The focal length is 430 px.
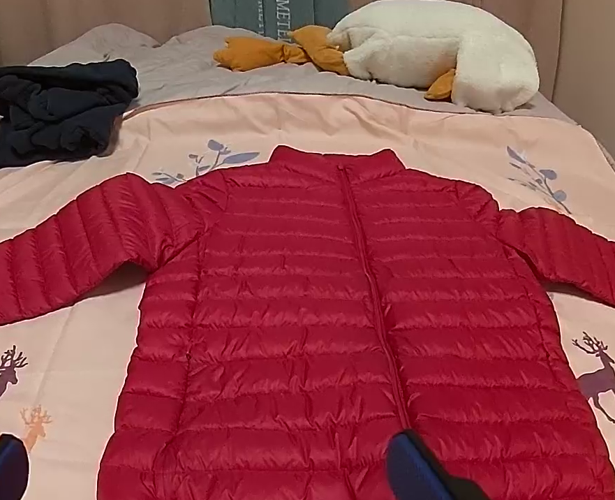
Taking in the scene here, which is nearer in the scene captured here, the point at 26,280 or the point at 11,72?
the point at 26,280

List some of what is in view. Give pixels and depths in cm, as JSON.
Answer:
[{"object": "red puffer jacket", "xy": [354, 363], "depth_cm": 33.0}]

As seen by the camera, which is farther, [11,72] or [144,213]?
[11,72]

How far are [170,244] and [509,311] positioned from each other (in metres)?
0.362

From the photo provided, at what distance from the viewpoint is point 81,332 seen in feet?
1.234

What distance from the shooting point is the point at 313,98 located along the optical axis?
0.780m

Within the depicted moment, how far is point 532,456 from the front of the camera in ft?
0.862

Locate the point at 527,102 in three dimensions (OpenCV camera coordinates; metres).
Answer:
(0.530, -0.356, 0.883)

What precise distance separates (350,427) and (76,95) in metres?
0.739

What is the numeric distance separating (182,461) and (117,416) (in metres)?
0.074

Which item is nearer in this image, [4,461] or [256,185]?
[4,461]

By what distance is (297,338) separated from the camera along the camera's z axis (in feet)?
1.166

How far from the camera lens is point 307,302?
39.2 cm

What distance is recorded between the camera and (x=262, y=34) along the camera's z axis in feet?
4.578

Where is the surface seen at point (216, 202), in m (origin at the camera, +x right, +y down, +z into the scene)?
(-0.112, -0.060, 0.533)

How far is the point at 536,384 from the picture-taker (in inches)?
13.07

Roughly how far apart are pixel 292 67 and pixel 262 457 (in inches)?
36.84

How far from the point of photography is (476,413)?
0.293 m
